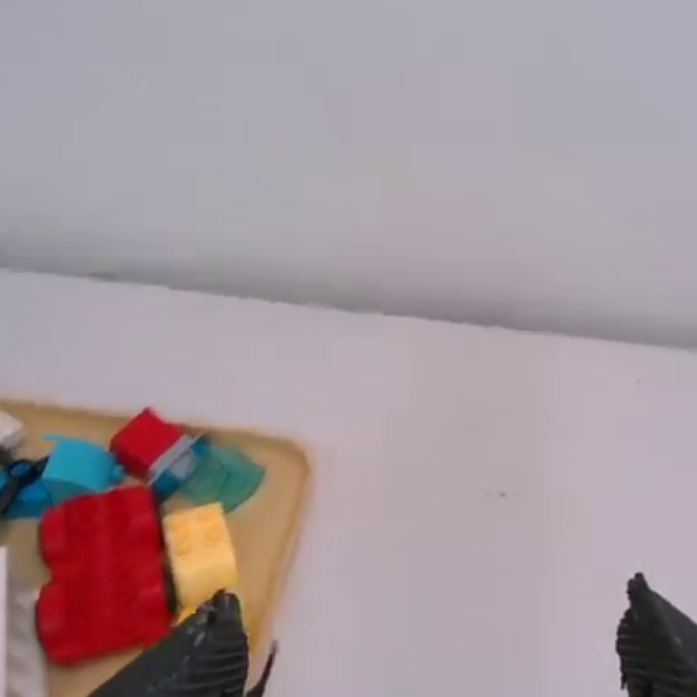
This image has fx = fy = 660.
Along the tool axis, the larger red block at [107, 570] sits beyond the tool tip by 185mm.
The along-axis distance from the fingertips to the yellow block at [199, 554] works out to 200mm.
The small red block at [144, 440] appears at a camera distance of 391mm.
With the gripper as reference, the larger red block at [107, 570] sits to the left.
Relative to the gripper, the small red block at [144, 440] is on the left.
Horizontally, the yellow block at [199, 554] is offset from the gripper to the left.
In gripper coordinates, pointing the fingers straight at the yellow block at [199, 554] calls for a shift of 119mm to the left and 155mm down.
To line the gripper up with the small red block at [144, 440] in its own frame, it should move 168mm to the left and 125mm down.
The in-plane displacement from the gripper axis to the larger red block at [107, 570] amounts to 161mm to the left and 153mm down.
